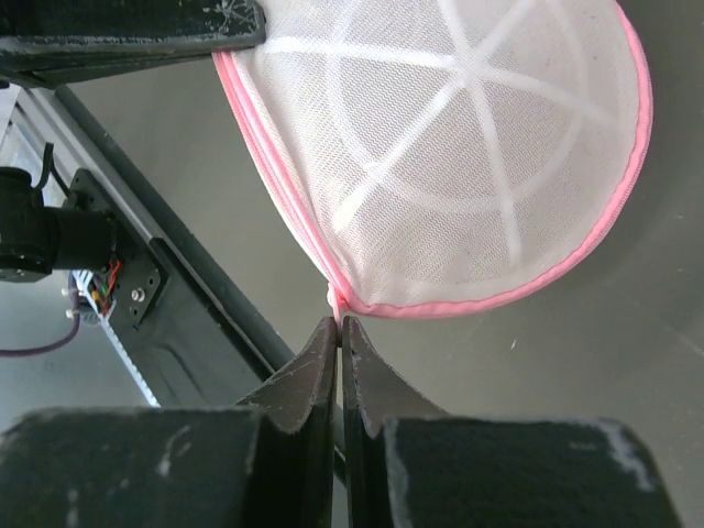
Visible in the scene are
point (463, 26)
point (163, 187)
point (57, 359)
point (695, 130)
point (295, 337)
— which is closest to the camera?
point (463, 26)

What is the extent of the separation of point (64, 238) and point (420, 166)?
39.3 cm

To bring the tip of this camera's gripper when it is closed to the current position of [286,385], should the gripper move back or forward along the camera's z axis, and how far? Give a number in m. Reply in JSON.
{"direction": "back", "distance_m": 0.062}

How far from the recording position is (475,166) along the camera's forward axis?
0.146 meters

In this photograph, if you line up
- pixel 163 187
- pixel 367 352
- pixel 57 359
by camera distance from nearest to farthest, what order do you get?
1. pixel 367 352
2. pixel 163 187
3. pixel 57 359

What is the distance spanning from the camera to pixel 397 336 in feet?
0.972

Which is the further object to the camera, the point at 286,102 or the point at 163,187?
the point at 163,187

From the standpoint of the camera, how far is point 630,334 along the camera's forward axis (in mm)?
226

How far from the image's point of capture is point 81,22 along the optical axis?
4.97 inches

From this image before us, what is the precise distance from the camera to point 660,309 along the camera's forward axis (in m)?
0.219

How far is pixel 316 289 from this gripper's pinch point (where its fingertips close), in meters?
0.183

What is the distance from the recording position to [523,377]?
254 mm

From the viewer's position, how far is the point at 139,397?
0.441 meters

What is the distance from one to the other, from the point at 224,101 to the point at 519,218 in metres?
0.317

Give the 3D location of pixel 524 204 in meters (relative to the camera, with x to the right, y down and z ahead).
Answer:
(0.061, -0.023, 0.152)

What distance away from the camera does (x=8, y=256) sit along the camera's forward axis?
35.2cm

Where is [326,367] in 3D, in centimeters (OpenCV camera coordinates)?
(-0.6, 2.3, 9.7)

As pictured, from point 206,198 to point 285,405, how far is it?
354 millimetres

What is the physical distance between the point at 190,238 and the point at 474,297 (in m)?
0.325

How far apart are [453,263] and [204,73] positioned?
13.84 inches

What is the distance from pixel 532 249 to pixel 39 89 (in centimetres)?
66.9

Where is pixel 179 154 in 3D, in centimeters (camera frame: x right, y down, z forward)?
(-16.7, -11.0, 41.7)

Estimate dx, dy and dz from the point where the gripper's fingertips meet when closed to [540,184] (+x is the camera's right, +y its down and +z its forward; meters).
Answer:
(0.071, -0.050, 0.003)

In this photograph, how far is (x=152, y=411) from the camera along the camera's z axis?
33 millimetres

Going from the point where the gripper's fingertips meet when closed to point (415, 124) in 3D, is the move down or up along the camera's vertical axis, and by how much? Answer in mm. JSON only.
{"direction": "up", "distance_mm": 67}

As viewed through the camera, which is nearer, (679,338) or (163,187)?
(679,338)

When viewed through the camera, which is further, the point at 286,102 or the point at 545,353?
the point at 545,353
